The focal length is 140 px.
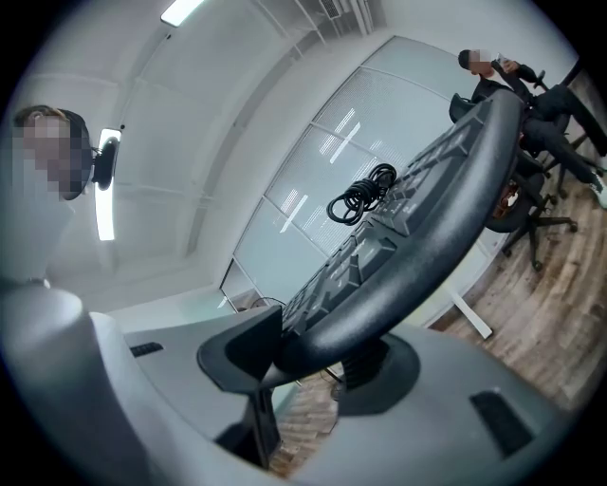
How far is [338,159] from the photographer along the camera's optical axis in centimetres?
132.5

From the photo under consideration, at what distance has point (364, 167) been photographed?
1212 mm

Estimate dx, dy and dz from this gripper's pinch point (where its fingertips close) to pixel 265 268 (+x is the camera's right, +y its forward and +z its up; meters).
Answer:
(-0.542, 1.720, -0.322)

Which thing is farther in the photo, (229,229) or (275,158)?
(229,229)

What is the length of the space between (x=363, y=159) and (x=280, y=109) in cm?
142.8

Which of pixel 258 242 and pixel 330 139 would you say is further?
pixel 258 242

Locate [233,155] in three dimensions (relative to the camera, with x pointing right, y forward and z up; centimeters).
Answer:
(-119.9, 201.5, 138.3)

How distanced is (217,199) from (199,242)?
114.6cm

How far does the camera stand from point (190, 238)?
2.495m

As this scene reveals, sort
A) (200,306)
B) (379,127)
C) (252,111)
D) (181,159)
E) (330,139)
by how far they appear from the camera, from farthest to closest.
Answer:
1. (200,306)
2. (252,111)
3. (181,159)
4. (330,139)
5. (379,127)

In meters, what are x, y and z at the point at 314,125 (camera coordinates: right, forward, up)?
(0.085, 1.400, 1.306)

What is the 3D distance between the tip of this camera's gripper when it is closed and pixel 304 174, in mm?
1602

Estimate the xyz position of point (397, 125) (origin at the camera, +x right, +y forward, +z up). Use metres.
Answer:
(0.858, 1.012, 1.075)

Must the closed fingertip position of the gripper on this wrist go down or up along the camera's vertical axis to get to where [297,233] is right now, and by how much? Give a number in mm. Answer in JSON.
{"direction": "up", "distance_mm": 115}

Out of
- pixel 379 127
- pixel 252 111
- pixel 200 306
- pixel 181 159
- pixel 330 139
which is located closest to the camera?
pixel 379 127

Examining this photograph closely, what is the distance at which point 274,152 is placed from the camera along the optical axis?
163.7 cm

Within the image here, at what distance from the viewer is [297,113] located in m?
1.462

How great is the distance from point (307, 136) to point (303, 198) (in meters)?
0.762

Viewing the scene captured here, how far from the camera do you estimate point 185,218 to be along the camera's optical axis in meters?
2.097

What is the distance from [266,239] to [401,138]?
1.844m

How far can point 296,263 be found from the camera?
1.602 meters

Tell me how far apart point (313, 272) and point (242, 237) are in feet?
3.927

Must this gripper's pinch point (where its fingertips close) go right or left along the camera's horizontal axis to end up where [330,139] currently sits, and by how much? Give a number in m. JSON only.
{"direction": "right", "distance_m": 0.257}

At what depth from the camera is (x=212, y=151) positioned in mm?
1711

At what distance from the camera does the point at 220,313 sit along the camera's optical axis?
2.169 meters

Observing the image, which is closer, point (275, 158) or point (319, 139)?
point (319, 139)

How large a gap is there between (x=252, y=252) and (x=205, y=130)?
1.886m
